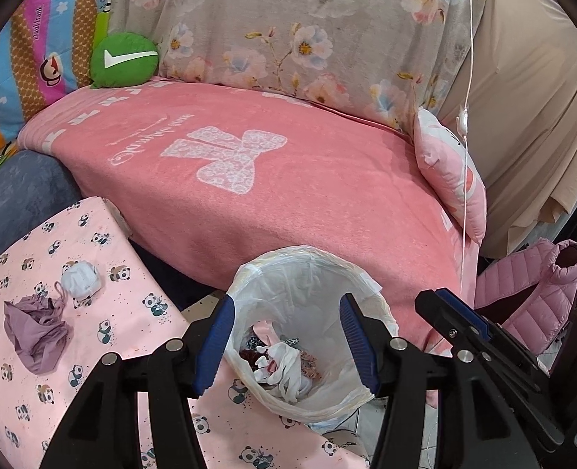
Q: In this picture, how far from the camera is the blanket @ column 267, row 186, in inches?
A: 16.2
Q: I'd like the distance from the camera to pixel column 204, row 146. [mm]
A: 452
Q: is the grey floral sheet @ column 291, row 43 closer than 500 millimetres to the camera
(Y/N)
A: N
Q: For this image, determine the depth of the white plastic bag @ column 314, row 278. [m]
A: 0.395
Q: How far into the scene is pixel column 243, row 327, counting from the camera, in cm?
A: 39.3
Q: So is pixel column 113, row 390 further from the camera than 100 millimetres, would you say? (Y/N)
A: N
